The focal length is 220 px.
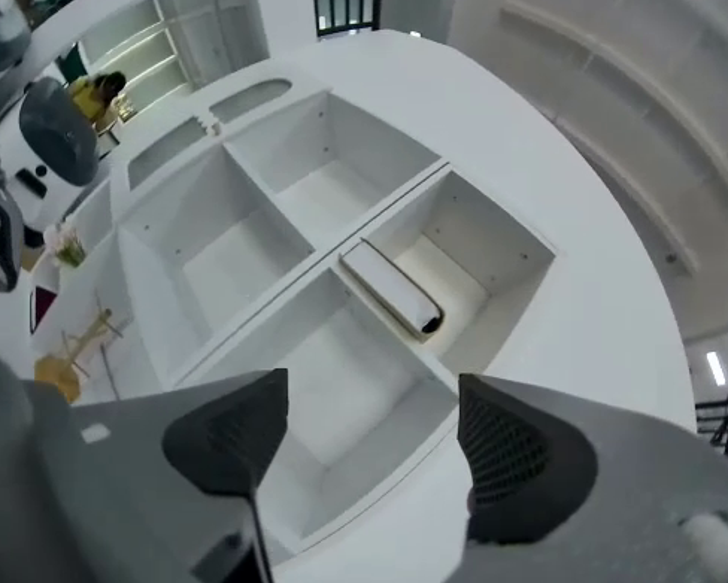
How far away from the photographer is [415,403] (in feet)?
1.289

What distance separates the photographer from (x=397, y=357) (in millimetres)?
440

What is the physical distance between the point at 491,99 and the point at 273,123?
119.6 cm

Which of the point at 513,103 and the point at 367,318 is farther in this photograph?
the point at 513,103

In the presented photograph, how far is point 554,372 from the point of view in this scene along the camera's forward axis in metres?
0.481

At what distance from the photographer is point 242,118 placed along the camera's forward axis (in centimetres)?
41.3

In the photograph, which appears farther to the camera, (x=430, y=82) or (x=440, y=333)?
(x=430, y=82)

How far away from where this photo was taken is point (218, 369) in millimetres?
296

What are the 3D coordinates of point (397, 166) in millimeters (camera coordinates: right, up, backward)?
(83, 309, -500)

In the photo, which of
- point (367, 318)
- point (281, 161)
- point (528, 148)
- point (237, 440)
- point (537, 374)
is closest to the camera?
point (237, 440)

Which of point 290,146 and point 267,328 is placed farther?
point 290,146

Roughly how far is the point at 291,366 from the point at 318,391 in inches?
3.26

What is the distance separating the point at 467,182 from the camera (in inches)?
14.36

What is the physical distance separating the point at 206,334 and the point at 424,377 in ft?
1.634

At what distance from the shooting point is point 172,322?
384 millimetres

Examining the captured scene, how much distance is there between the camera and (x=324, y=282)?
1.140 feet

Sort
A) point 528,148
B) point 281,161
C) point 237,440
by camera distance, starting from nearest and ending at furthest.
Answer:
point 237,440
point 281,161
point 528,148

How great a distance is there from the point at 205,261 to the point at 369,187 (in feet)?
1.779

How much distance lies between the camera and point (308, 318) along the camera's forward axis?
42.0 centimetres

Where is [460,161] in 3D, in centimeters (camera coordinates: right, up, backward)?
(34.5, 45.8, -68.4)

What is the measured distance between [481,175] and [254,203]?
75.7 centimetres

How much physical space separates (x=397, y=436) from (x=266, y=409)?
327mm

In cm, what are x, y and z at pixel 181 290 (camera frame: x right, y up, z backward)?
(-47.4, -0.6, -49.5)
